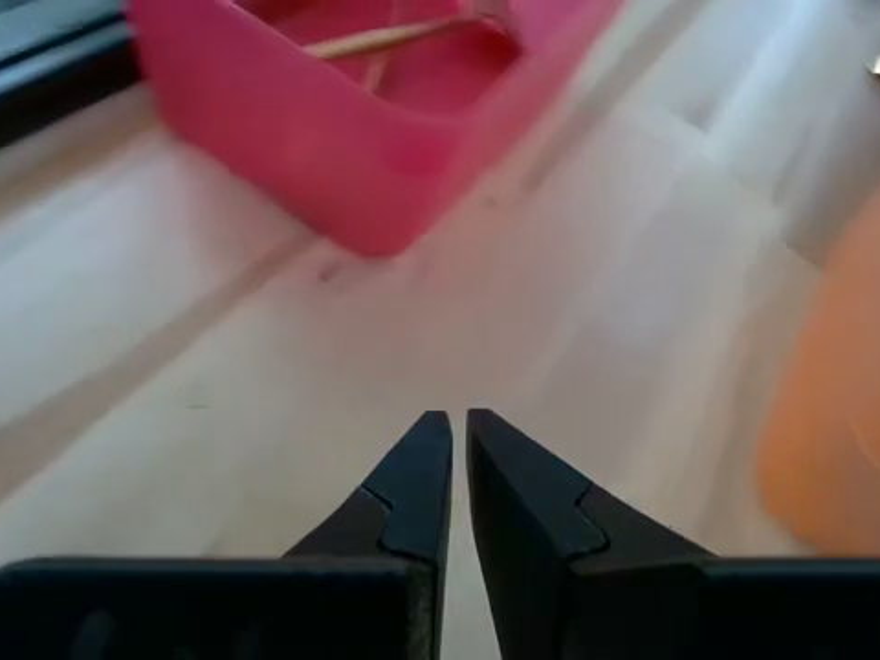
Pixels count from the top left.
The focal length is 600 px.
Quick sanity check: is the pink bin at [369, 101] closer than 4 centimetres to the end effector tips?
no
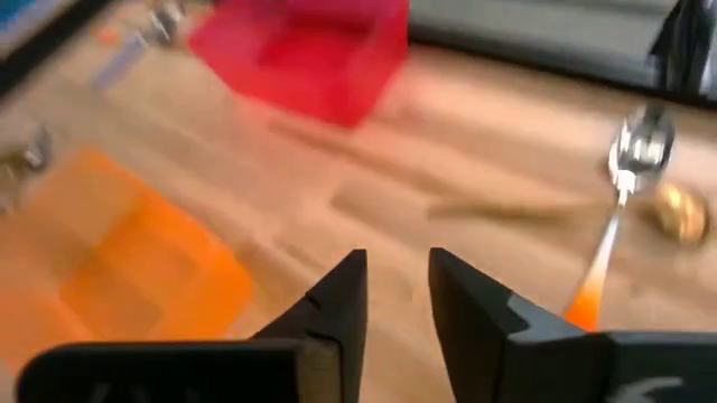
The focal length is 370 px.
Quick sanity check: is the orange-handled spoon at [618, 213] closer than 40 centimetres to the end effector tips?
yes
